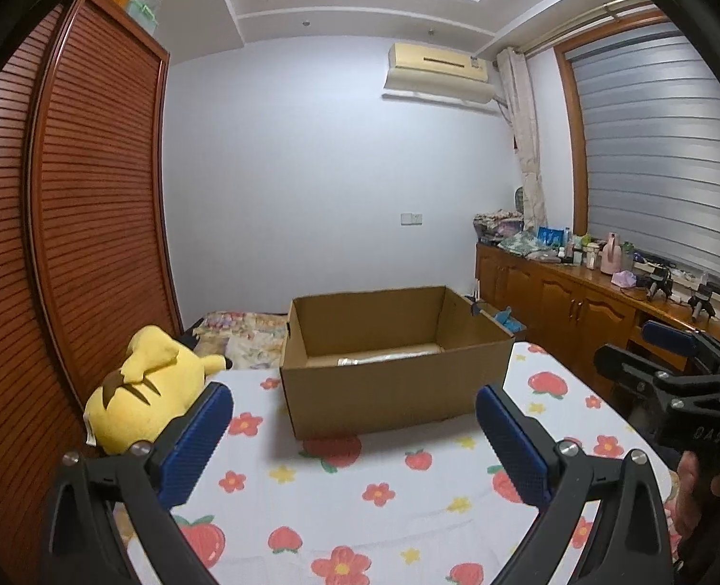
<question>If you stretched a string from the point at <275, 297> straight to the point at <171, 93>, how long would it be, in m? Roughly is fine. Reply in plain English.</question>
<answer>About 1.9 m, straight-line.</answer>
<question>What is the true 3D distance from the point at <298, 264> to the point at <491, 146>, in m? Roughly is fine. Reply in plain English.</question>
<answer>About 1.9 m, straight-line.</answer>
<question>Which is closer to where the photo was taken from, the point at <171, 93> or the point at <122, 438>? Reply in plain English.</question>
<answer>the point at <122, 438></answer>
<question>please estimate depth for the point at <298, 264>
In m, please. Roughly is fine. Reply in plain English.</question>
<answer>Estimated at 2.2 m.</answer>
